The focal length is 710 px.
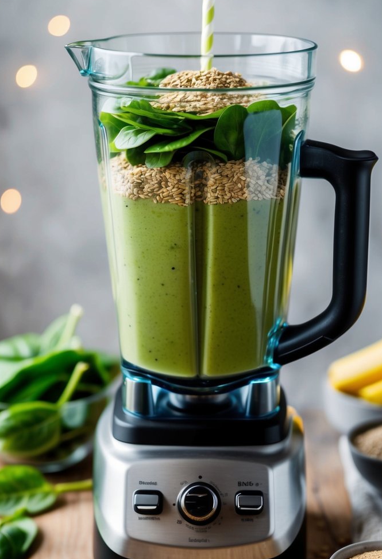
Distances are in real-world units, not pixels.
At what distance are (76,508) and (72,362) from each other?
20cm

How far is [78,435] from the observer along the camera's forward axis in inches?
39.4

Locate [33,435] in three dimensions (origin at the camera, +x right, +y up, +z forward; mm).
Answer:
(-206, -204, 931)

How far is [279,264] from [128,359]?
19cm

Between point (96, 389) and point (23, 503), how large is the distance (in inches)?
7.4

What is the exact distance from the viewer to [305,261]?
112 cm

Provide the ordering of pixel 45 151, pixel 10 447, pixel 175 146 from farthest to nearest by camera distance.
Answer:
pixel 45 151 → pixel 10 447 → pixel 175 146

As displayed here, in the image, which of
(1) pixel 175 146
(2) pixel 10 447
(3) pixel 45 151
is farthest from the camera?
(3) pixel 45 151

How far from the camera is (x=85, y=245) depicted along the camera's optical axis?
1.14 m

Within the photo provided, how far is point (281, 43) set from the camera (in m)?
0.76

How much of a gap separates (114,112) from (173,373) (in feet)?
0.89

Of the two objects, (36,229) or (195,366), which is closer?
(195,366)

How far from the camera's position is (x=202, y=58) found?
64cm

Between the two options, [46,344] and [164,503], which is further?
[46,344]

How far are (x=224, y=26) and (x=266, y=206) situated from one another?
458mm

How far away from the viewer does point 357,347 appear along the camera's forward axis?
1167mm

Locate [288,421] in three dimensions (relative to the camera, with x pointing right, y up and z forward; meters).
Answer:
(0.11, -0.16, 0.79)

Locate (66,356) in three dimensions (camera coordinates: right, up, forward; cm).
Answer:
(-17, -11, 100)

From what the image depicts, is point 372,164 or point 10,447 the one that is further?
point 10,447

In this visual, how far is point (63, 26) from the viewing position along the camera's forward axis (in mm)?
1036

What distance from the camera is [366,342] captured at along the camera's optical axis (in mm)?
1163

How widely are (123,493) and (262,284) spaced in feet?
0.84

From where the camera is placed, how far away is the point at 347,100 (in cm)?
105
